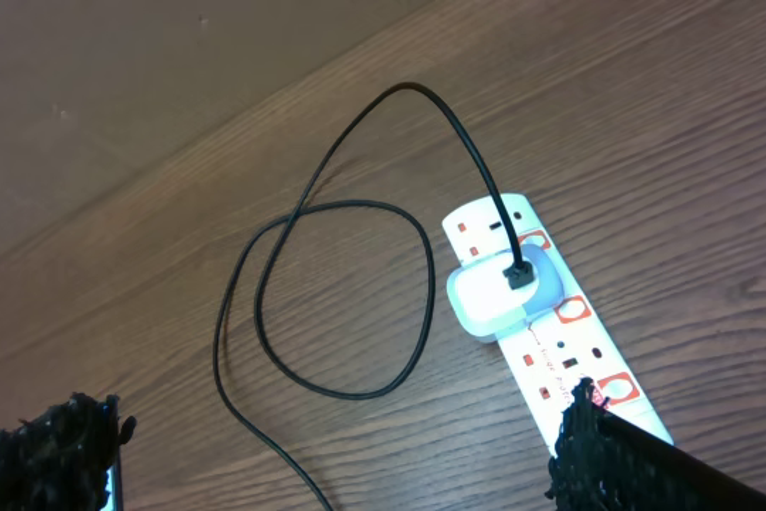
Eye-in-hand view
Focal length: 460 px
You're trying to reach the white elongated power strip near (558, 352). Move left or right? Use a full sentence.
The white elongated power strip near (558, 352) lies to the gripper's right.

Along the direction of approach, how far does the white elongated power strip near (558, 352) lie ahead of the tips? Report lengths in millimeters. Use a full sentence.
Looking down the gripper's axis, the fingertips are behind the white elongated power strip near (558, 352) by 172 mm.

